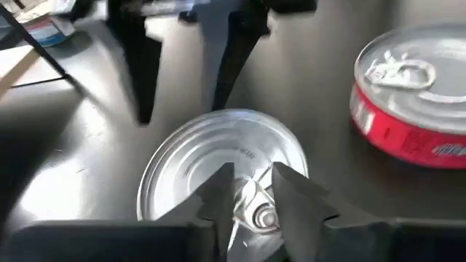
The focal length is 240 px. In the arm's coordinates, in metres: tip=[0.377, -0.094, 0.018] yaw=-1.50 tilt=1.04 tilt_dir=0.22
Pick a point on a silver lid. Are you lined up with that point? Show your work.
Silver lid: at (410, 68)
Spot straight below the gripper: (264, 195)
Gap right in the picture ~ 0.082 m
Gap up in the picture ~ 0.044 m
Picture right, in the arm's axes = (cos(yaw), sin(yaw)) = (cos(-1.50), sin(-1.50)) = (0.071, -0.997)
Picture up, in the arm's axes = (-sin(yaw), cos(yaw)) = (0.997, 0.071)
Move = gap right * picture right + gap up * picture up = 0.082 * (0.071, -0.997) + 0.044 * (0.997, 0.071) = (0.050, -0.079) m
Goal = tip + move = (0.377, -0.094) + (0.050, -0.079) = (0.427, -0.173) m
Distance to move = sqrt(0.050**2 + (-0.079)**2) = 0.093 m
Lined up (within 0.02 m)? 0.093 >= 0.02, so no
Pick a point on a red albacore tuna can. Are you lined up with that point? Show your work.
Red albacore tuna can: at (429, 73)
Spot straight below the gripper: (264, 195)
Gap right in the picture ~ 0.087 m
Gap up in the picture ~ 0.038 m
Picture right, in the arm's axes = (cos(yaw), sin(yaw)) = (cos(-1.50), sin(-1.50)) = (0.071, -0.997)
Picture up, in the arm's axes = (-sin(yaw), cos(yaw)) = (0.997, 0.071)
Move = gap right * picture right + gap up * picture up = 0.087 * (0.071, -0.997) + 0.038 * (0.997, 0.071) = (0.044, -0.084) m
Goal = tip + move = (0.377, -0.094) + (0.044, -0.084) = (0.421, -0.178) m
Distance to move = sqrt(0.044**2 + (-0.084)**2) = 0.095 m
Lined up (within 0.02 m)? 0.095 >= 0.02, so no
